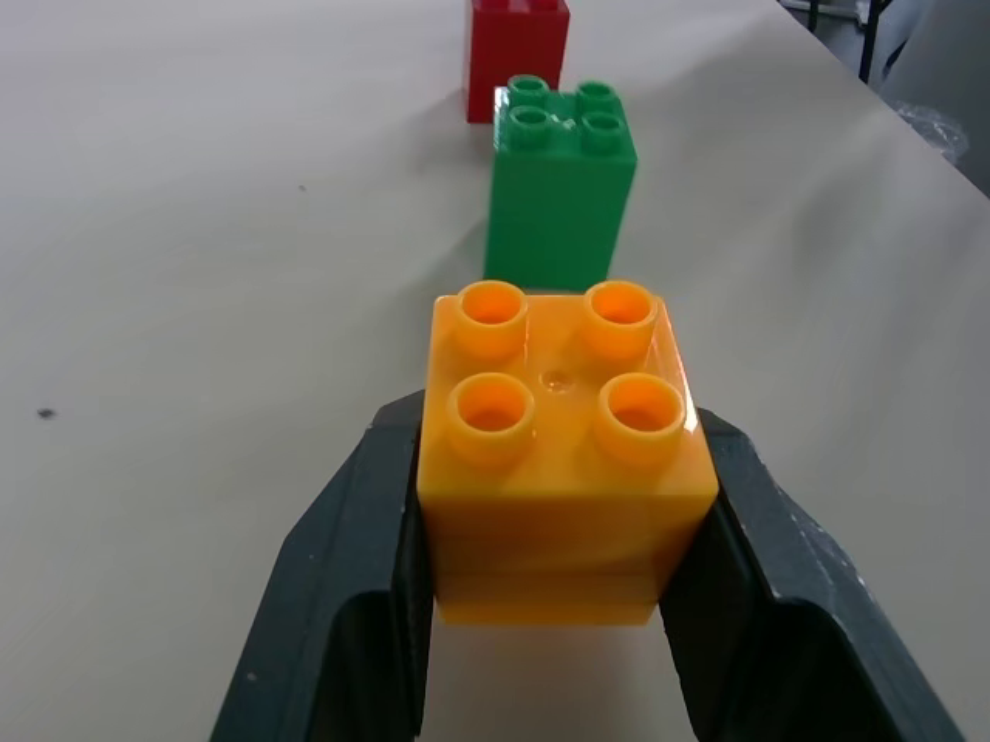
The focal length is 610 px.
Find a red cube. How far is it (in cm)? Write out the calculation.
Position in the image: (515, 61)
Opposite edges: (469, 61), (562, 61)
Size in pixels = 562 - 469 = 93 px
Actual size ~ 3.1 cm
Distance = focal length * actual size / size in pixels = 610 * 3.1 / 93 = 20.3 cm
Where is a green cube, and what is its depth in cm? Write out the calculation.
Position in the image: (559, 183)
Opposite edges: (491, 180), (630, 189)
Size in pixels = sqrt((630 - 491)**2 + (189 - 180)**2) = 139 px
Actual size ~ 3.1 cm
Distance = focal length * actual size / size in pixels = 610 * 3.1 / 139 = 13.6 cm
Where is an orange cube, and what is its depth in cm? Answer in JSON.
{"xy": [556, 450], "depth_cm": 6.9}
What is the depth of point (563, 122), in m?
0.139
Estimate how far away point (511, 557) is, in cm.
7.3
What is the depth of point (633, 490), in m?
0.065
